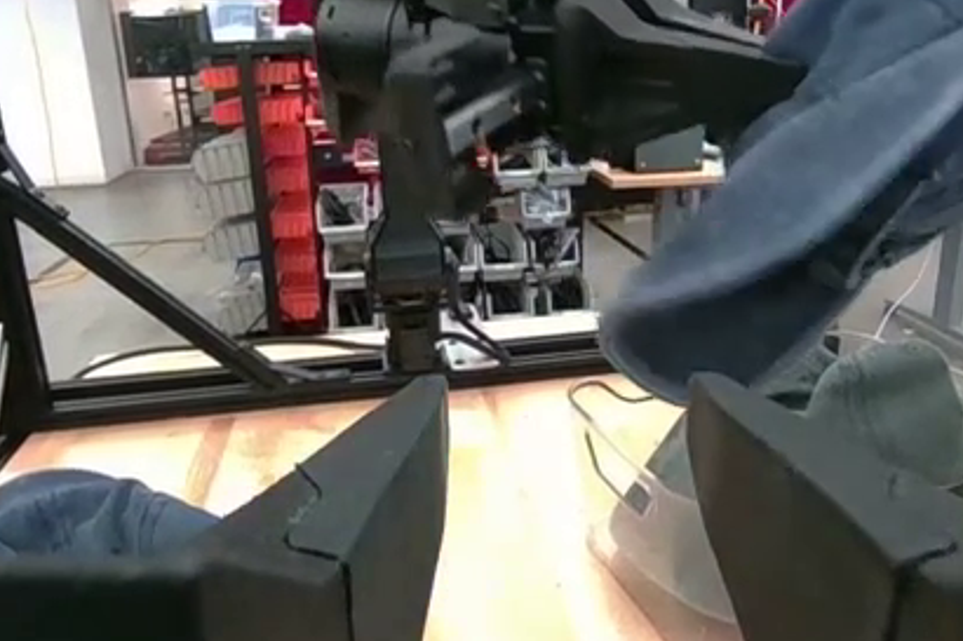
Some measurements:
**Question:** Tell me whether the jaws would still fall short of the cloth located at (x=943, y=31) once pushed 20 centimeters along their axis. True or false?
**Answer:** False

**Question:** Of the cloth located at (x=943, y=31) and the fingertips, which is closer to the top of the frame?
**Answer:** The cloth located at (x=943, y=31)

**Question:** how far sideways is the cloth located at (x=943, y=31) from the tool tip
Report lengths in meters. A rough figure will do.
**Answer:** 0.11 meters right

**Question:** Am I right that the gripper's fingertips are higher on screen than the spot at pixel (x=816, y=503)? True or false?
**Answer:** True

